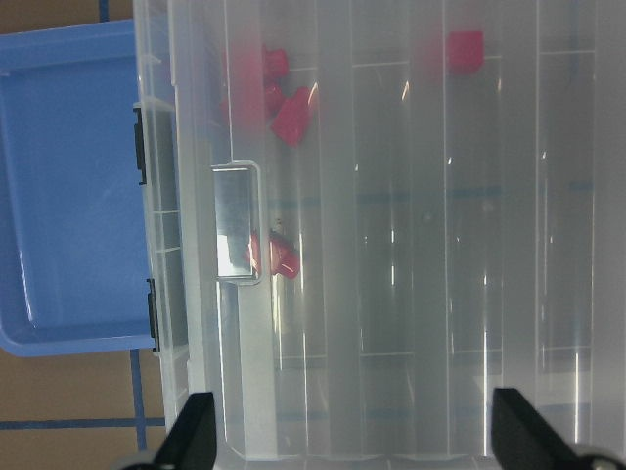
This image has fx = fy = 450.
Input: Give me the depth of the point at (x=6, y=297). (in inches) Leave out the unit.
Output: 19.0
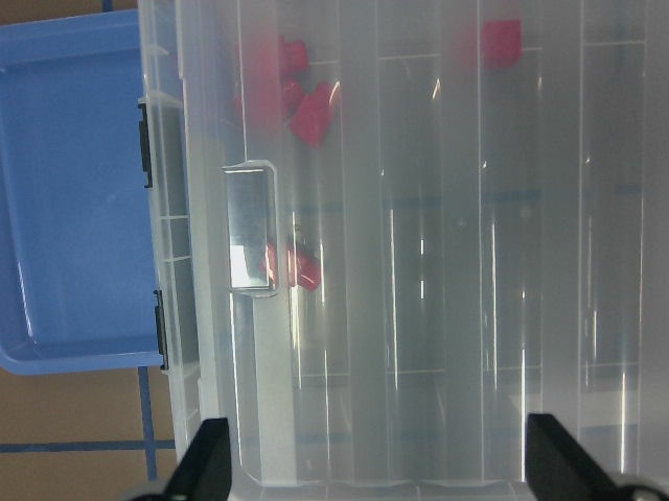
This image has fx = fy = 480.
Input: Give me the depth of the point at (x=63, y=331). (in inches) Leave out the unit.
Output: 19.4
